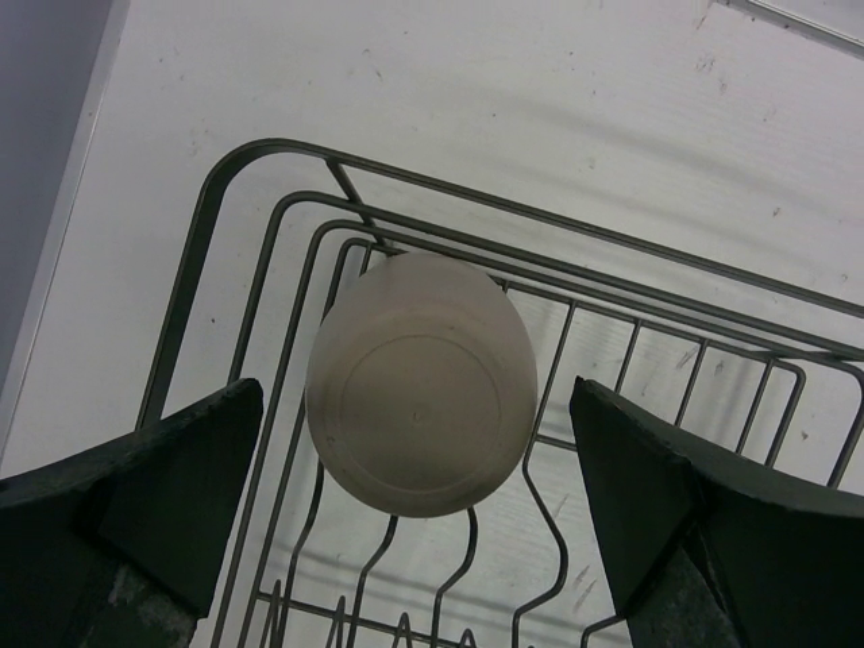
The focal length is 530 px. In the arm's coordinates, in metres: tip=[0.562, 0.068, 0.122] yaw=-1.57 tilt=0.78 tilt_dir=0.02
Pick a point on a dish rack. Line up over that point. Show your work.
Dish rack: at (780, 350)
Spot straight below the gripper: (411, 415)
Error right in the picture ~ 0.164 m
Error up in the picture ~ 0.009 m
Picture right, in the arm's axes = (cos(yaw), sin(yaw)) = (cos(-1.57), sin(-1.57)) = (0.001, -1.000)
Picture up, in the arm's axes = (-sin(yaw), cos(yaw)) = (1.000, 0.001)
Move = error right * picture right + error up * picture up = 0.164 * (0.001, -1.000) + 0.009 * (1.000, 0.001) = (0.009, -0.164) m
Goal = tip + move = (0.562, 0.068) + (0.009, -0.164) = (0.571, -0.096) m
Distance to move = sqrt(0.009**2 + (-0.164)**2) = 0.164 m
Lined up before the move (within 0.02 m)? 0.164 >= 0.02, so no
